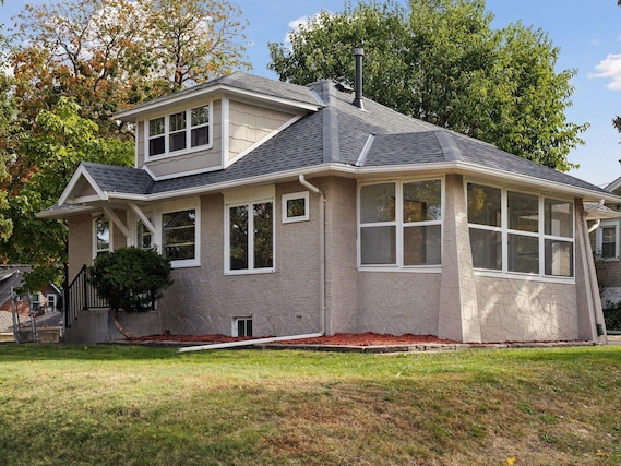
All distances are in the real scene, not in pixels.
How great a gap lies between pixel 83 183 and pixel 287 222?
569 centimetres

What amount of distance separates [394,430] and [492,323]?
26.6ft

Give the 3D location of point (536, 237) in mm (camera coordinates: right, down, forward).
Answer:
(4602, 89, 17271)

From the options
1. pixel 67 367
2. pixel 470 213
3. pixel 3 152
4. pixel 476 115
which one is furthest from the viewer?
pixel 476 115

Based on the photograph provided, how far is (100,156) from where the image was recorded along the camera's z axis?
25.3m

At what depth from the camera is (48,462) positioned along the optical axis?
8.67 meters

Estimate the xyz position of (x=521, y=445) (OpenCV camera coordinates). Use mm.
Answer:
(2155, 2177, 8675)

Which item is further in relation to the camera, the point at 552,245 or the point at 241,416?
the point at 552,245

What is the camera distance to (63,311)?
2315 cm

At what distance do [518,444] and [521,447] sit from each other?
0.21ft

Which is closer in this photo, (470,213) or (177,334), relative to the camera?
(470,213)

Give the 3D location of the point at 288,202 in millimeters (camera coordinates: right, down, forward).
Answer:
(-436, -611, 16987)

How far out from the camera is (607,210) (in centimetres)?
2110

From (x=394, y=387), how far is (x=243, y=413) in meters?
1.84

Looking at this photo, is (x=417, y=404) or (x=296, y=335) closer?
(x=417, y=404)

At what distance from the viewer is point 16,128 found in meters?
25.5

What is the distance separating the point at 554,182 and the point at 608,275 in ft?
47.1

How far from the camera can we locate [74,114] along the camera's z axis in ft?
85.9

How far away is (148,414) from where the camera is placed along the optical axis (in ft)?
29.0

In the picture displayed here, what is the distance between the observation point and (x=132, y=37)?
3467 cm

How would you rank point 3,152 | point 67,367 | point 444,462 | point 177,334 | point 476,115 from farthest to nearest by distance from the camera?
point 476,115
point 3,152
point 177,334
point 67,367
point 444,462

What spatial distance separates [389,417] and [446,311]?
6858 millimetres

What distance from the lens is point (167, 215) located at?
19.8m
